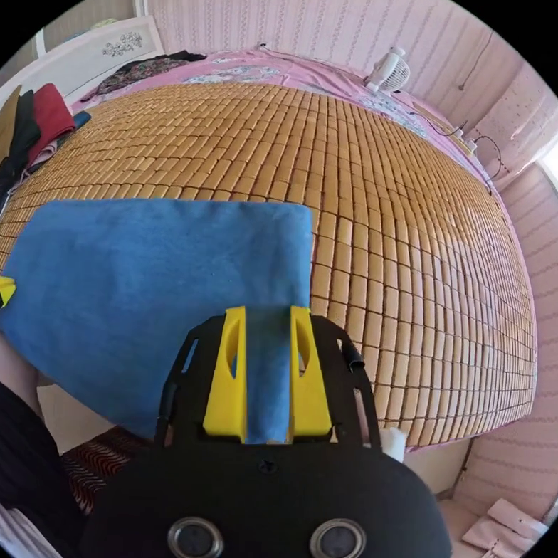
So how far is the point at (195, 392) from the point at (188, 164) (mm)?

Estimated: 345 mm.

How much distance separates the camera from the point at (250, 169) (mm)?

292 mm, roughly.

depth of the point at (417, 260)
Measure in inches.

The point at (417, 260) sits about 10.4 in away.

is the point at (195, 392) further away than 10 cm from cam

no

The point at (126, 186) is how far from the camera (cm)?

It's roughly 25.6 cm from the lens.

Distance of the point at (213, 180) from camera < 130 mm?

no

